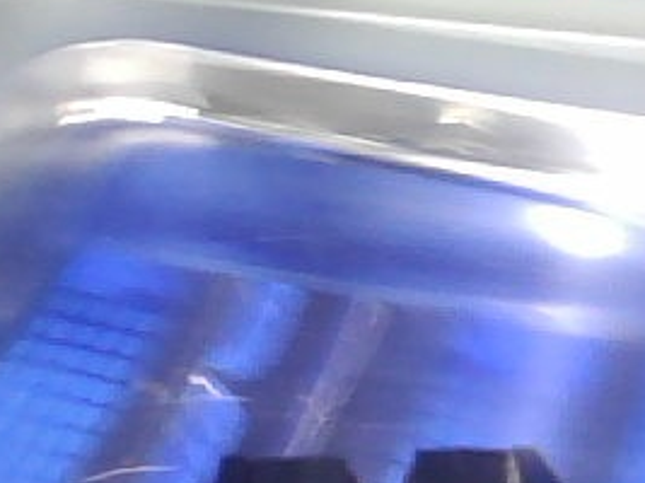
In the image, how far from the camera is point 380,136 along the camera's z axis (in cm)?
34.3

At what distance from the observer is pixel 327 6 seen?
33.4 centimetres

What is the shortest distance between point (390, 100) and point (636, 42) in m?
0.070

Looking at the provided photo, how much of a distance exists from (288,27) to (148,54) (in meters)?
0.045

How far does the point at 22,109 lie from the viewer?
1.181 ft

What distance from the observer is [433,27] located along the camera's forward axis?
32.1 cm

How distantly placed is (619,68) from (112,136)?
15.1cm

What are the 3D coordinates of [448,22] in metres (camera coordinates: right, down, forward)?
(0.034, -0.059, 0.321)

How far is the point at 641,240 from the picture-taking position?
1.004ft

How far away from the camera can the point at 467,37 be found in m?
0.319

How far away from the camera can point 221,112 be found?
36.7 centimetres

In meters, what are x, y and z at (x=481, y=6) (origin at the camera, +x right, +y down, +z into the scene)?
(0.043, -0.064, 0.323)

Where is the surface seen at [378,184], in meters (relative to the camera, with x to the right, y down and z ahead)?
(0.016, -0.016, 0.341)

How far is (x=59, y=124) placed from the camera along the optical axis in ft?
1.164

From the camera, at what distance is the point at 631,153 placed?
12.27 inches

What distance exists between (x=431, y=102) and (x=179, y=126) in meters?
0.082

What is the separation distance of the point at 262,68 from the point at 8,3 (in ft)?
0.286

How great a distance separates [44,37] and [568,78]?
16.3 cm
